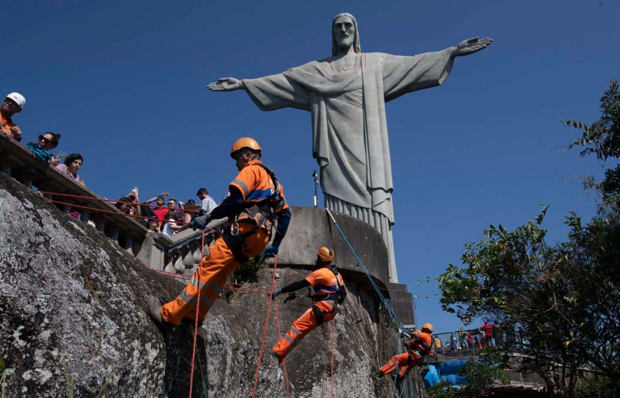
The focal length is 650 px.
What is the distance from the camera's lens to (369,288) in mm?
10364

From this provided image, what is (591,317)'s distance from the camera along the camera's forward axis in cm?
1322

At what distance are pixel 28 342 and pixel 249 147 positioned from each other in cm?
258

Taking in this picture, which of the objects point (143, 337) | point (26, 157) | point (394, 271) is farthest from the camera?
point (394, 271)

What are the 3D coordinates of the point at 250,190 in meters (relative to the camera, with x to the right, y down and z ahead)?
(-0.47, -0.07, 5.23)

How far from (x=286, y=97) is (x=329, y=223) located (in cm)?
962

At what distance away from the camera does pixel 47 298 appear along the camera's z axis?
3792mm

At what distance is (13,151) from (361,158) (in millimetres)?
13005

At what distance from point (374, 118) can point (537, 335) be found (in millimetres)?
7113

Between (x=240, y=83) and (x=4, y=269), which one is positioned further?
(x=240, y=83)

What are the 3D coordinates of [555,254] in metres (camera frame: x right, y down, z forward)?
(5.44, 1.22, 14.51)

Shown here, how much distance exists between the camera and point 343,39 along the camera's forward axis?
18805mm

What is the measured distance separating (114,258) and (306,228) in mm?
4966

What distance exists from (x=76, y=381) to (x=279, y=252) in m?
5.71

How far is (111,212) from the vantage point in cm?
586

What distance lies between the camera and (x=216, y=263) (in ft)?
16.4

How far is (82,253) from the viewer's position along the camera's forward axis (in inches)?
173

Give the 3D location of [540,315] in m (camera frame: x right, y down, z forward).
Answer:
(4.93, 2.50, 13.97)

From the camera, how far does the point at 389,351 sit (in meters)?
10.6

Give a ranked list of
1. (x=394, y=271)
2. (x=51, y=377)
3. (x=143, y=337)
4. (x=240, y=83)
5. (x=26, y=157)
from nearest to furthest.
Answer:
(x=51, y=377) < (x=143, y=337) < (x=26, y=157) < (x=394, y=271) < (x=240, y=83)

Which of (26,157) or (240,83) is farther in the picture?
(240,83)

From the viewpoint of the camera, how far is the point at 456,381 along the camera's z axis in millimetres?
18892

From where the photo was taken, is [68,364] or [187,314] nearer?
[68,364]
